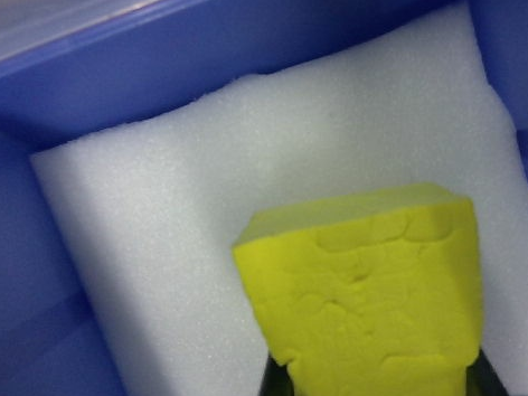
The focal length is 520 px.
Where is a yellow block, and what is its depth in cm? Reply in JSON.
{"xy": [364, 283], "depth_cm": 13.5}
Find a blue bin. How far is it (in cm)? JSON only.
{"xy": [118, 39], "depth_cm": 15.0}
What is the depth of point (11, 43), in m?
0.149
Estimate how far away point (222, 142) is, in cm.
19.1
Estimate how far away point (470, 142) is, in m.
0.192
